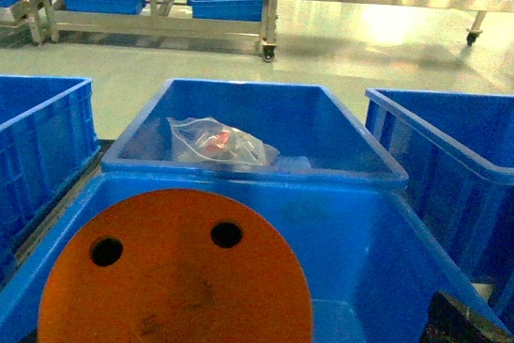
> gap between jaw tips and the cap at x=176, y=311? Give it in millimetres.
39 mm
